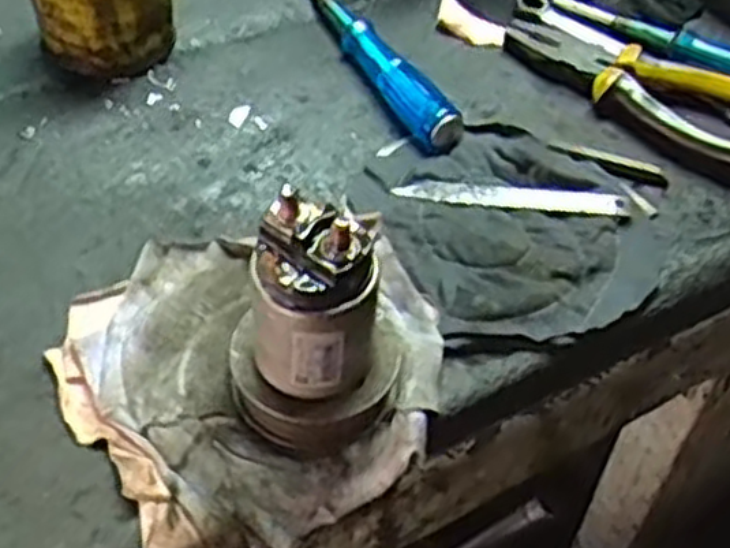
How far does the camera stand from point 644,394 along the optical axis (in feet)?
1.70

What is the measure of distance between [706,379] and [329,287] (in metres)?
0.29

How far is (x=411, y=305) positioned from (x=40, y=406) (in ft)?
0.57

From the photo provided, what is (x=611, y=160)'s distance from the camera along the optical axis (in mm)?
531

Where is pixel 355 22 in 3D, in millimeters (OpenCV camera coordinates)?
(-6, -152, 591)

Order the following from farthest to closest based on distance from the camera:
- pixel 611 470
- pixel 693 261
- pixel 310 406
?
1. pixel 611 470
2. pixel 693 261
3. pixel 310 406

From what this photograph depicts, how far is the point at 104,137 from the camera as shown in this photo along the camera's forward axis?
0.53 meters

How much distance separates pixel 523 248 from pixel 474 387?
0.09 m

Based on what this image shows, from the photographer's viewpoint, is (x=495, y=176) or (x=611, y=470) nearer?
(x=495, y=176)

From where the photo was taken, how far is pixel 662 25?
593 mm

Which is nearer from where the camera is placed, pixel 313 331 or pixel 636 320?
pixel 313 331

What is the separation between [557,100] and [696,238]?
0.12 m

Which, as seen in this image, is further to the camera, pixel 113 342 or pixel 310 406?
pixel 113 342

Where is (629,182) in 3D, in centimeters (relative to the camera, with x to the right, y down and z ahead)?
(14.3, -4.9, 51.9)

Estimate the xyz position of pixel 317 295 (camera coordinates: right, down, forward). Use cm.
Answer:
(-1.8, 0.8, 35.7)

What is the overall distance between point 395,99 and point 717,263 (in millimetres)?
198

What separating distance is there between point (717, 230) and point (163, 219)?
11.45 inches

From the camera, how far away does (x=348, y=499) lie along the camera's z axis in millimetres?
405

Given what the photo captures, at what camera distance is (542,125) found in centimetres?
55.1

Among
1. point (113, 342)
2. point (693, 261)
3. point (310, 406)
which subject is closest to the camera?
point (310, 406)

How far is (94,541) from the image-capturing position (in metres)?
0.38

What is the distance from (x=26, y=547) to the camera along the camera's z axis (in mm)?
383

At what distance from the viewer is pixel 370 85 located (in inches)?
22.50
